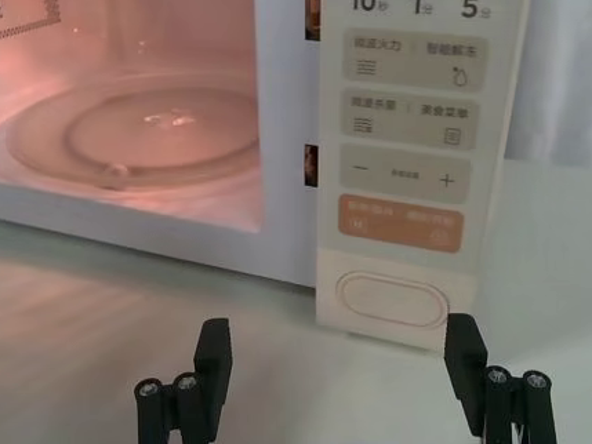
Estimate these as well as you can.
Q: How much does the orange key measure along its longest side?
A: 5.7 centimeters
Q: What's the camera depth reading for the button?
A: 27.6 centimeters
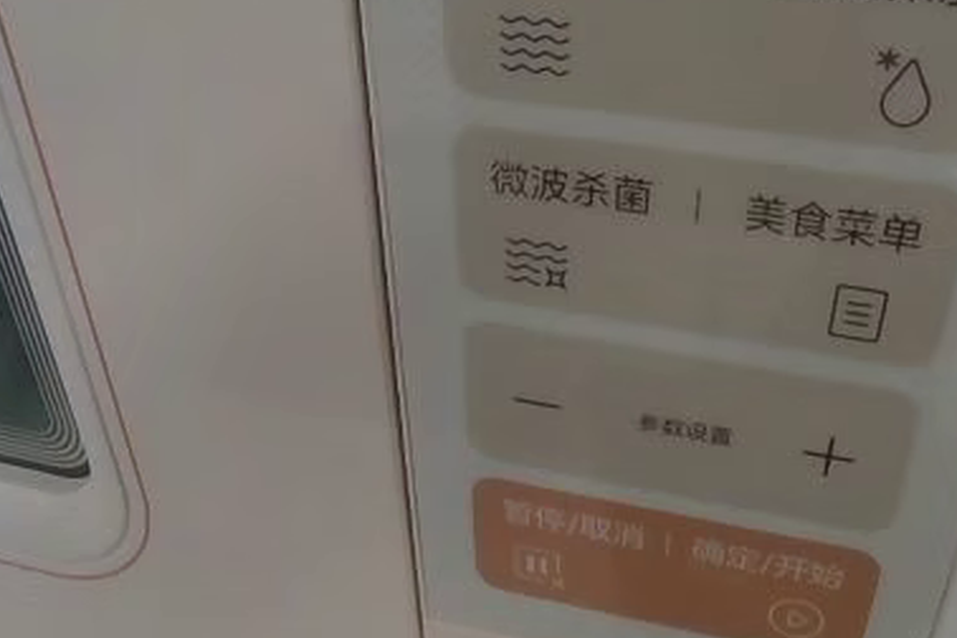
Q: What's the camera depth reading for the orange key?
A: 14.5 centimeters
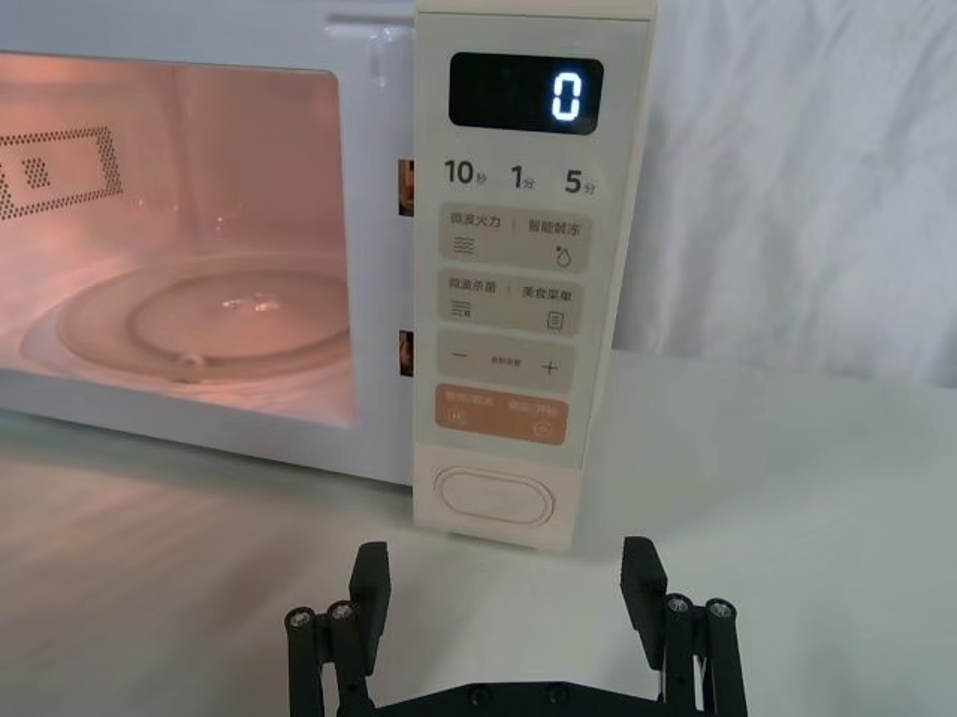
Q: What's the camera depth reading for the button?
A: 28.1 centimeters
